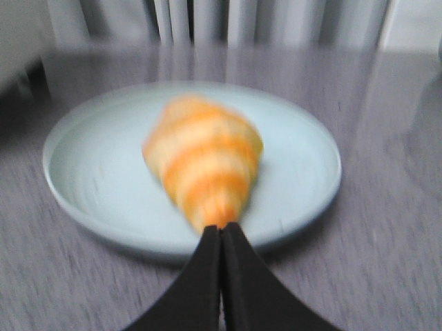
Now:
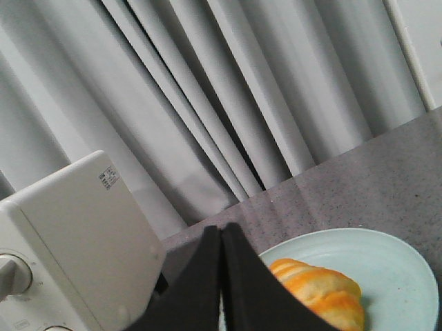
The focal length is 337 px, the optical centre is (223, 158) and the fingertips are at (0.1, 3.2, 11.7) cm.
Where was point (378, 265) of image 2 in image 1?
[283, 142]
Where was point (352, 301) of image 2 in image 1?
[253, 154]
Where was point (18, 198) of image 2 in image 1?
out of view
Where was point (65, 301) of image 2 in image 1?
out of view
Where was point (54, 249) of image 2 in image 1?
out of view
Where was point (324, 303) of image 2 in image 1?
[229, 141]
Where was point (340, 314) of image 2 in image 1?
[239, 158]
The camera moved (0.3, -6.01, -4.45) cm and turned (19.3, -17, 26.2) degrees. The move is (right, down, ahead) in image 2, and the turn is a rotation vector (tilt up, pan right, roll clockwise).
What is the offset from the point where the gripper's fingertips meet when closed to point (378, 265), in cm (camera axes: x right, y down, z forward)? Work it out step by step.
In image 1: (283, 142)
Lens distortion: small
Corrected for the turn = (283, 142) rotated by (-19.3, 17, -26.2) degrees = (408, 205)
Shift in y = 205 − 265 = -60 px
Pixels from centre = 205 − 158 = 47 px
Depth = (focal length × move down − pixels from centre × move ahead) ÷ shift = (337 × (-6.01) − 47 × (-4.45)) ÷ (-60) = (-2025.37 − (-209.15)) ÷ (-60) = -1816.22 ÷ (-60) = 30.3 cm
Right of the camera ≈ 13.7 cm
Down from the camera ≈ 9.6 cm
Offset = (right, down, depth) − fingertips = (13.7, 9.6, 30.3) − (0.1, 3.2, 11.7) = (13.6, 6.4, 18.6) cm
Would the fingertips close on that exact spot? no
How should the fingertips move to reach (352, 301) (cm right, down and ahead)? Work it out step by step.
In image 1: (253, 154)
Lens distortion: small
Corrected for the turn = (253, 154) rotated by (-19.3, 17, -26.2) degrees = (383, 232)
Shift in y = 232 − 301 = -69 px
Pixels from centre = 232 − 158 = 74 px
Depth = (focal length × move down − pixels from centre × move ahead) ÷ shift = (337 × (-6.01) − 74 × (-4.45)) ÷ (-69) = (-2025.37 − (-329.3)) ÷ (-69) = -1696.07 ÷ (-69) = 24.6 cm
Right of the camera ≈ 9.3 cm
Down from the camera ≈ 10.3 cm
Offset = (right, down, depth) − fingertips = (9.3, 10.3, 24.6) − (0.1, 3.2, 11.7) = (9.2, 7.1, 12.9) cm
Would the fingertips close on that exact spot? no
